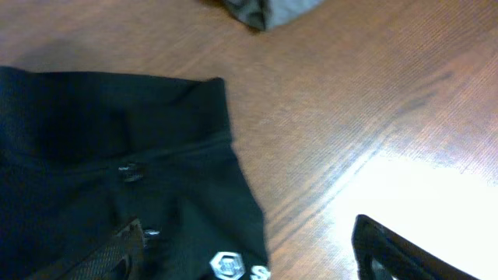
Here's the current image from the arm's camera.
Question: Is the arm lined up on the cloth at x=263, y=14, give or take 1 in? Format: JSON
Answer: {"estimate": false}

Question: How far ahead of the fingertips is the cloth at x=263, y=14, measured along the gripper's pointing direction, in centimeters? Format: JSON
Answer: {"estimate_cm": 19.0}

